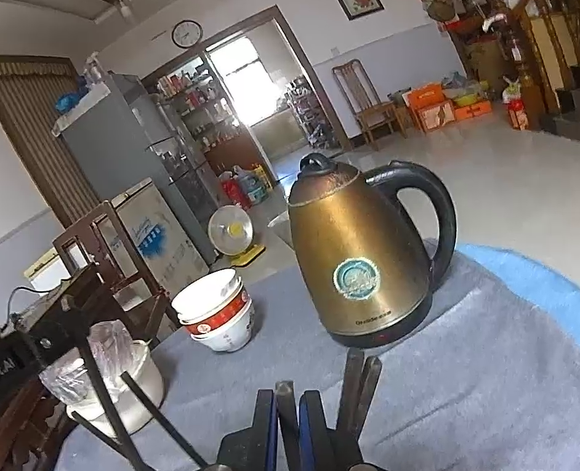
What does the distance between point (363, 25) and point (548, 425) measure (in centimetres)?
469.0

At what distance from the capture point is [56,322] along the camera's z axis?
154 mm

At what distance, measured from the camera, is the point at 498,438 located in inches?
10.17

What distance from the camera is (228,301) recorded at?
55.1cm

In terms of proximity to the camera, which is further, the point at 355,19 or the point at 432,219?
the point at 355,19

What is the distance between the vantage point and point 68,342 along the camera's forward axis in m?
0.153

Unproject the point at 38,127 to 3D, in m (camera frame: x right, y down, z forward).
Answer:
(-1.959, -0.947, 2.446)

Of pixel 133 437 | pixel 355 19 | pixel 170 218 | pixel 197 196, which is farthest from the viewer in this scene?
pixel 355 19

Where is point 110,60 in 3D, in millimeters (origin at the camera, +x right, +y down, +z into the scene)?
(-2179, -2291, 4004)

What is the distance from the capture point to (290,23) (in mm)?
4015

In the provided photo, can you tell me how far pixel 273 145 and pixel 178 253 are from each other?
287.7cm

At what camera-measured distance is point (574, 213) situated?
142.1 centimetres

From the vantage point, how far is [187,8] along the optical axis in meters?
3.870

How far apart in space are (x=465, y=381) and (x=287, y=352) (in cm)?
26.5

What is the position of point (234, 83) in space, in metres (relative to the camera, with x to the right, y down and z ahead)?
(-0.679, -1.940, 4.481)

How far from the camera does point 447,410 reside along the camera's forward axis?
314 mm

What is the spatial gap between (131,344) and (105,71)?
9.239 ft

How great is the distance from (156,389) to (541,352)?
0.541 metres

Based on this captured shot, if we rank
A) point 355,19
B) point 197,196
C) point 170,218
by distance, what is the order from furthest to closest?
1. point 355,19
2. point 197,196
3. point 170,218

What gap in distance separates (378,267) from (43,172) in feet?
8.994

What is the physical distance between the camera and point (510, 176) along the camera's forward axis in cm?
205.6

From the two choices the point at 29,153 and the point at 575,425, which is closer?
the point at 575,425
